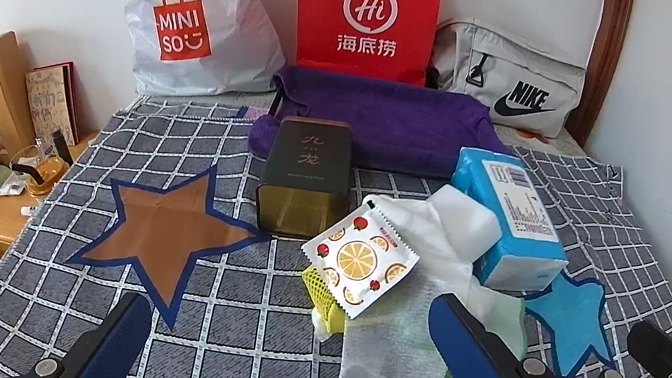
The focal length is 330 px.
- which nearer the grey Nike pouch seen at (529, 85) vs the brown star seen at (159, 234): The brown star
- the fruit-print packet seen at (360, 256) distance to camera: 22.3 cm
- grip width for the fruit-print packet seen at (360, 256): 6.1 cm
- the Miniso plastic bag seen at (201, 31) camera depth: 41.3 cm
